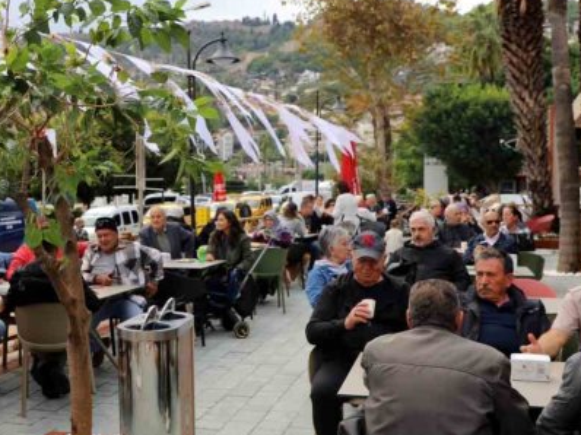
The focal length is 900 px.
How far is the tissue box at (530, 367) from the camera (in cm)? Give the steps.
Opposite edges: (511, 367), (551, 367)
Real size ≈ 18.3 cm
Size in the image = 551 − 511 = 40 px
Depth = focal length × real size ÷ size in the image = 900 × 18.3 ÷ 40 = 411.8 cm
